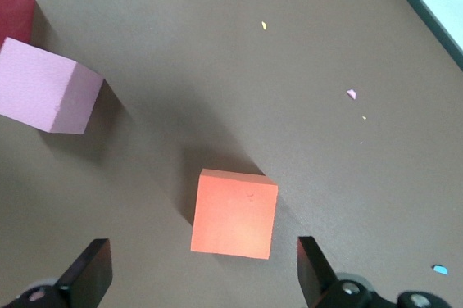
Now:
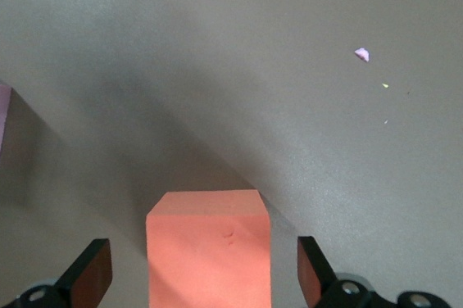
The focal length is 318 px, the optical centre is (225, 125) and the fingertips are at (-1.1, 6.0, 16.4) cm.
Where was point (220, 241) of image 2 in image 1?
[245, 197]
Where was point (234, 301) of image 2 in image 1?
[247, 238]
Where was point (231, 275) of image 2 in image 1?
[248, 221]
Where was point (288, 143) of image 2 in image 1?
[292, 147]
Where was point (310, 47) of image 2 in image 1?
[316, 84]
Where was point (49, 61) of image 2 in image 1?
[132, 65]
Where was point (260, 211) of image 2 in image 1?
[272, 184]
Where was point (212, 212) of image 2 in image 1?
[242, 180]
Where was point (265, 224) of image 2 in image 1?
[274, 193]
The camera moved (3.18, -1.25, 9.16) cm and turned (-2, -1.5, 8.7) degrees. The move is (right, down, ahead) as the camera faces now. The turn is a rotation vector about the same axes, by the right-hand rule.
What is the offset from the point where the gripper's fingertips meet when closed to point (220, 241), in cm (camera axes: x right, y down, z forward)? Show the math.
In image 1: (245, 197)
Lens distortion: small
Without the rotation = (245, 197) rotated by (2, 1.5, -8.7) degrees = (263, 181)
Shift in y = 181 − 241 = -60 px
Pixels from centre = 181 − 125 = 56 px
Depth = (focal length × move down − pixels from centre × move ahead) / shift = (318 × (-1.25) − 56 × 9.16) / (-60) = (-397.5 − 512.96) / (-60) = -910.46 / (-60) = 15.2 cm
Right of the camera = (x − centre x) × depth / focal length = (220 − 225) × 15.2 / 318 = -0.2 cm
Down from the camera = (y − centre y) × depth / focal length = (241 − 125) × 15.2 / 318 = 5.5 cm
Offset = (right, down, depth) − fingertips = (-0.2, 5.5, 15.2) − (-1.1, 6.0, 16.4) = (0.9, -0.5, -1.2) cm
Would the fingertips close on that exact spot? yes
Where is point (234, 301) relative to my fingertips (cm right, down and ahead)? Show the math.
In image 1: (247, 238)
Lens distortion: small
Without the rotation = (247, 238) rotated by (2, 1.5, -8.7) degrees = (271, 221)
Shift in y = 221 − 301 = -80 px
Pixels from centre = 221 − 125 = 96 px
Depth = (focal length × move down − pixels from centre × move ahead) / shift = (318 × (-1.25) − 96 × 9.16) / (-80) = (-397.5 − 879.36) / (-80) = -1276.86 / (-80) = 16.0 cm
Right of the camera = (x − centre x) × depth / focal length = (234 − 225) × 16.0 / 318 = 0.5 cm
Down from the camera = (y − centre y) × depth / focal length = (301 − 125) × 16.0 / 318 = 8.9 cm
Offset = (right, down, depth) − fingertips = (0.5, 8.9, 16.0) − (-1.1, 6.0, 16.4) = (1.6, 2.9, -0.4) cm
Would the fingertips close on that exact spot? no
